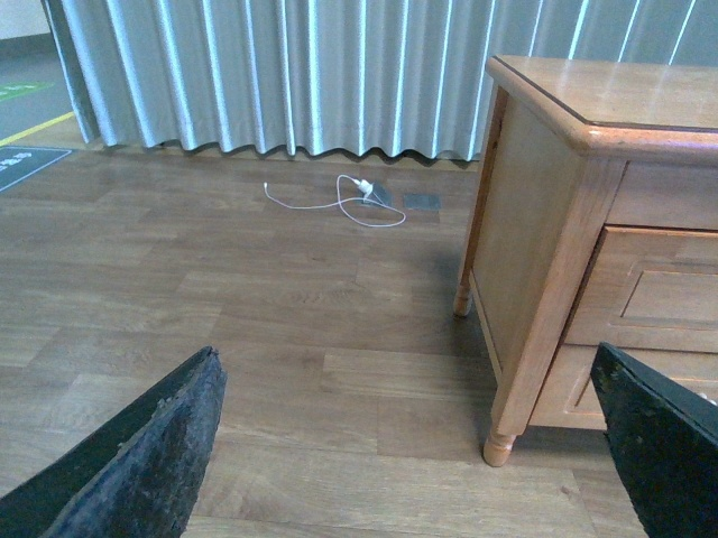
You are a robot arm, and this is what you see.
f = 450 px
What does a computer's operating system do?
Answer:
It manages the computer's hardware and lets other programs run on it.
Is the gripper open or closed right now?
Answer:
The gripper is open.
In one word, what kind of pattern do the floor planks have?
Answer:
Woodgrain
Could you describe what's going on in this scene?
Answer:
A piece of wooden furniture with drawers stands on the right side of a wood-look floor, with a long pale blue-grey curtain hanging behind it. A white cable lies on the floor near the curtain, and two dark gripper fingers reach in from the bottom corners. Nothing is between the fingers.
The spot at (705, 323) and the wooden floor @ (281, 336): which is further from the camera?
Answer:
the wooden floor @ (281, 336)
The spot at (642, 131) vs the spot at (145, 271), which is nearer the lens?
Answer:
the spot at (642, 131)
